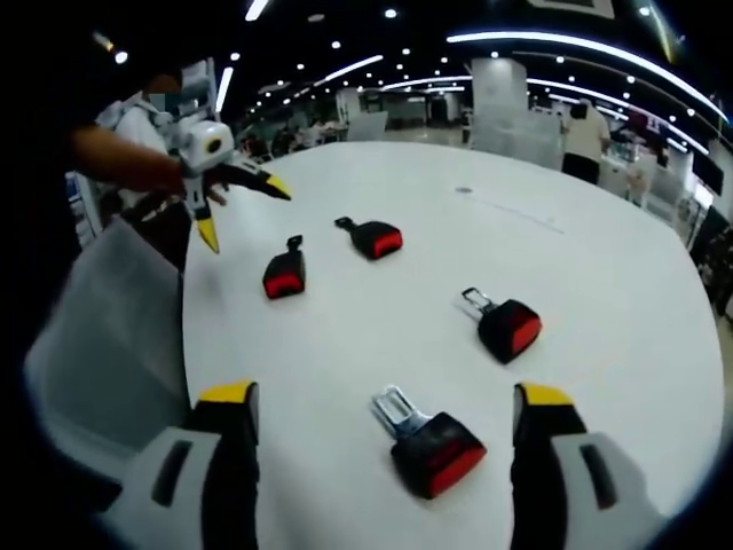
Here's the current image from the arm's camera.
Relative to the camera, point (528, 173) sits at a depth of 63.0 cm.
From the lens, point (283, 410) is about 16.9 cm away.
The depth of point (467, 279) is 26.8 cm.
